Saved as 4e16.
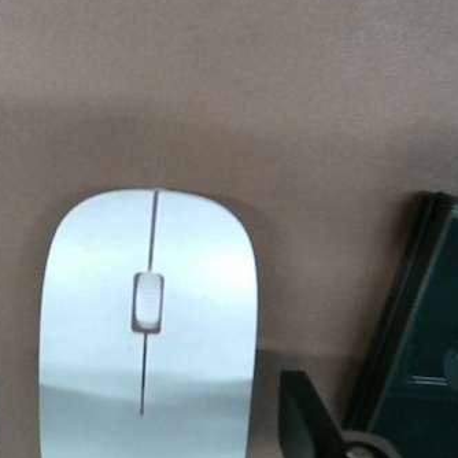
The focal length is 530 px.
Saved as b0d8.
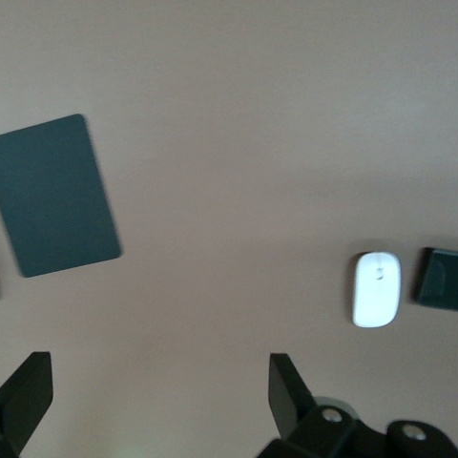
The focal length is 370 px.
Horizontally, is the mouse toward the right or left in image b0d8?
right
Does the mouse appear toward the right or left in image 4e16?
left
